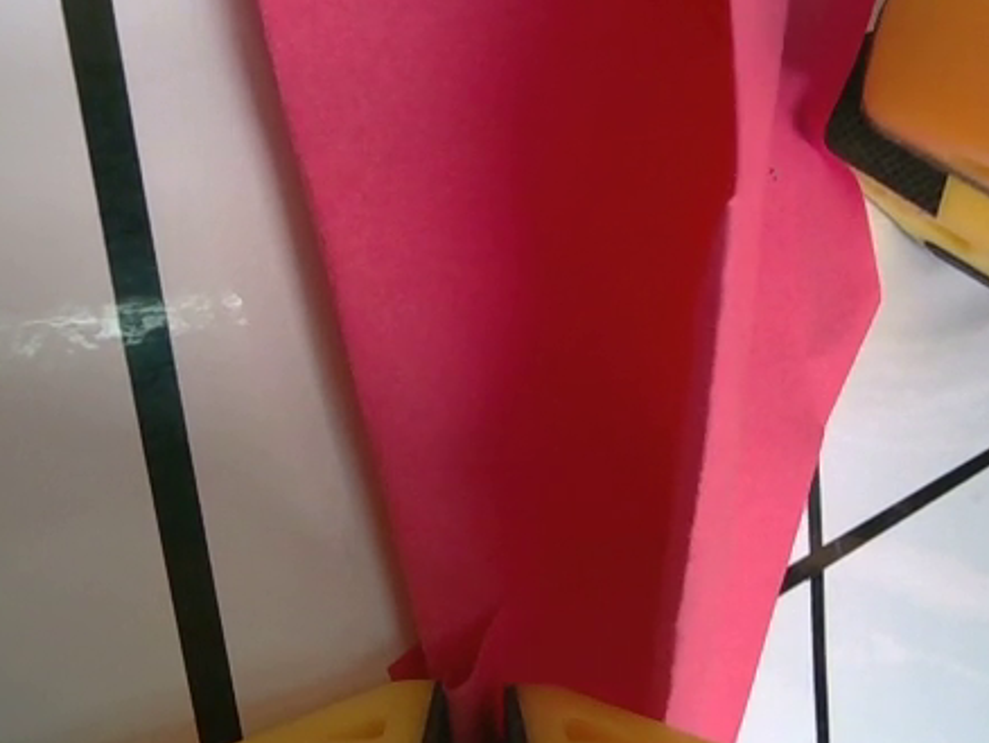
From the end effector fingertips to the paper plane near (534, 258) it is 0.05 m.
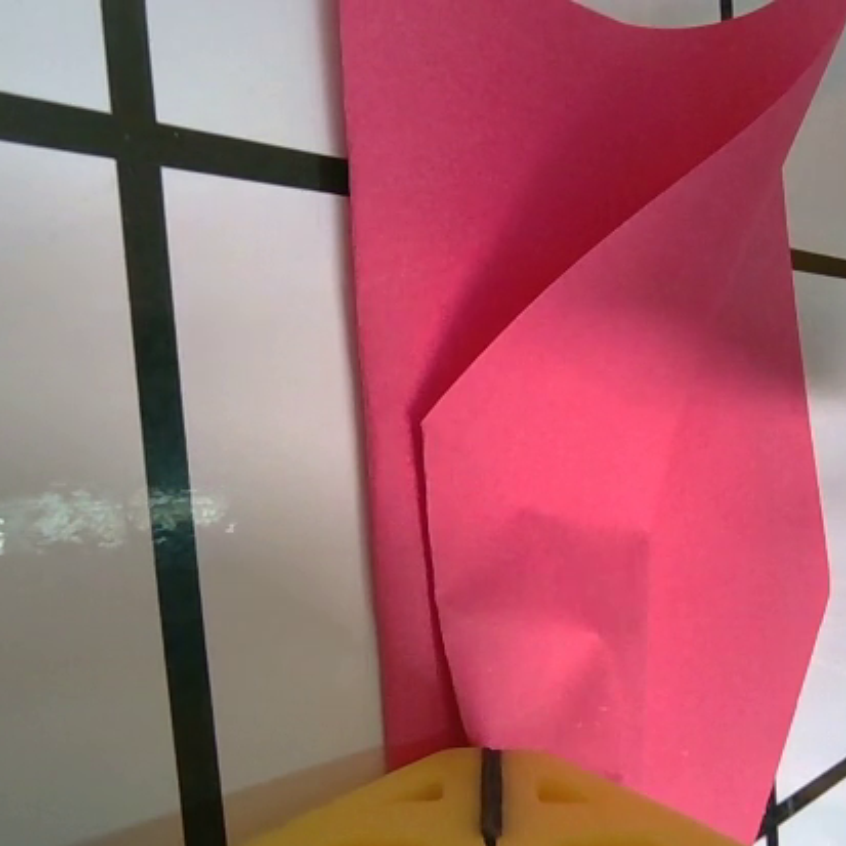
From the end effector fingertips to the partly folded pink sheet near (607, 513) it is 0.04 m.
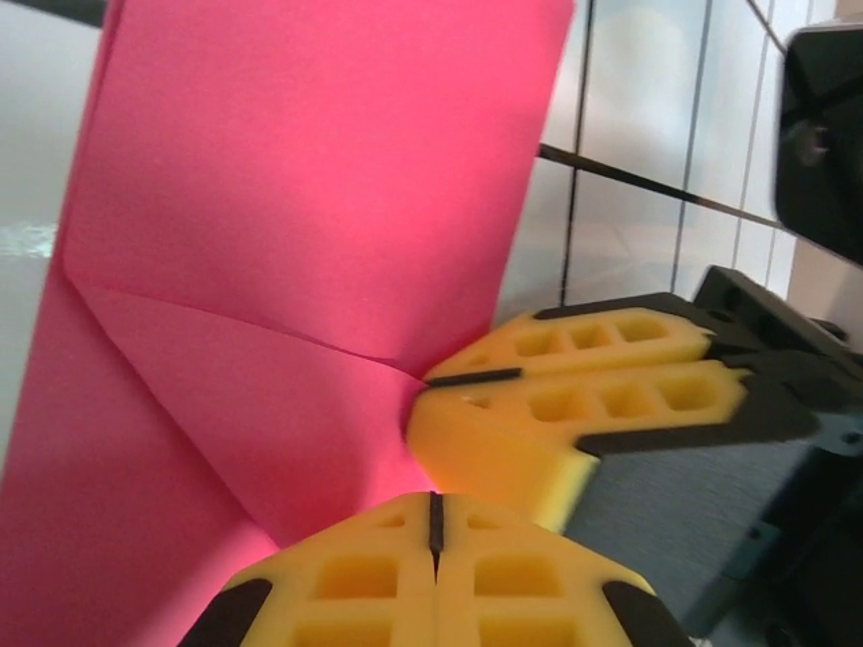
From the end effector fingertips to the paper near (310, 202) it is 0.06 m.
